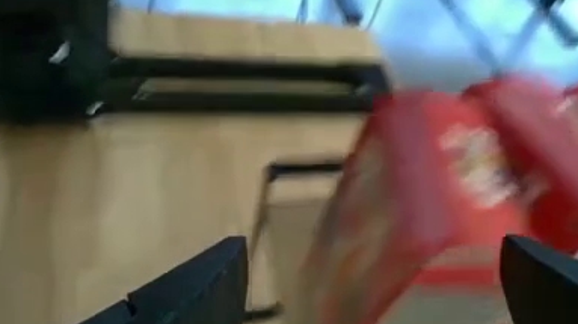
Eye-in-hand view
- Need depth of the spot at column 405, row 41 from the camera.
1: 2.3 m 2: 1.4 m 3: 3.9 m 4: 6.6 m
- 1
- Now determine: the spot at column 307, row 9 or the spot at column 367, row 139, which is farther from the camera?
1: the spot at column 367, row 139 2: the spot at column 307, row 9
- 2
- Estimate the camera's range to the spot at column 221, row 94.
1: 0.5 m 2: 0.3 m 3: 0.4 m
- 1
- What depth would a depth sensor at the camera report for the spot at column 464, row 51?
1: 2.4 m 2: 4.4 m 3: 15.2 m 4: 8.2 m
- 1
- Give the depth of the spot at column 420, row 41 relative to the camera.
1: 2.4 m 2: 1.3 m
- 1
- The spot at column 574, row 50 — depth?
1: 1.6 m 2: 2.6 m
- 2
